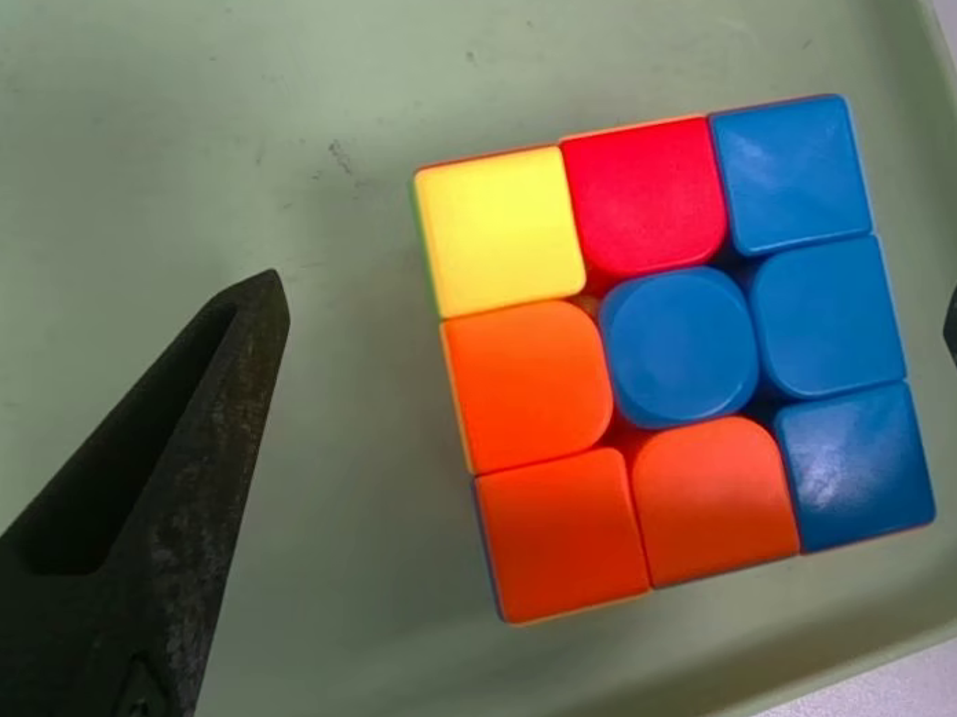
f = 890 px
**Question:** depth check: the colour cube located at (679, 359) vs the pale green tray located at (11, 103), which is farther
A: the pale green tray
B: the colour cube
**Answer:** A

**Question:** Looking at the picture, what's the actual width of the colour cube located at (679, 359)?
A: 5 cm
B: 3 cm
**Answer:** A

